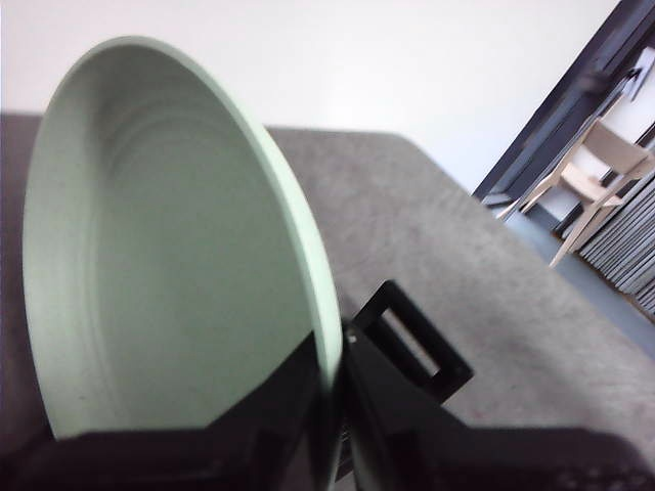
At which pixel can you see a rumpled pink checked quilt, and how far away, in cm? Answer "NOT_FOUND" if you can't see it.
NOT_FOUND

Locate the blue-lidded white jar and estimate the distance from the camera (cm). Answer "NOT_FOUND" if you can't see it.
NOT_FOUND

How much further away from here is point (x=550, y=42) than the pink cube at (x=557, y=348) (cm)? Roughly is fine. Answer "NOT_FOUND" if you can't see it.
NOT_FOUND

